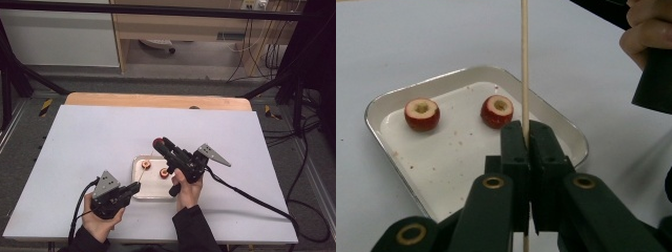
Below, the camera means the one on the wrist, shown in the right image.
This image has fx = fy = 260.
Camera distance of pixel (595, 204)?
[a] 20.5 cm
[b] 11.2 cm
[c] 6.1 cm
[c] 6.1 cm
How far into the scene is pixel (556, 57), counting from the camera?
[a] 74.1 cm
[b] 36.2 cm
[b] 36.2 cm
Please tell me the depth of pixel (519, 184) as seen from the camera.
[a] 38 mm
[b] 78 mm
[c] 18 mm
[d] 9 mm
[b] 78 mm
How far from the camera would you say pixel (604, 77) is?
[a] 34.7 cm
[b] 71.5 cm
[a] 34.7 cm
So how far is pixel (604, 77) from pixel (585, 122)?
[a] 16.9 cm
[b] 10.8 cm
[b] 10.8 cm
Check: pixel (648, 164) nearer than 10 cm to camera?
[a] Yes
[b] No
[b] No
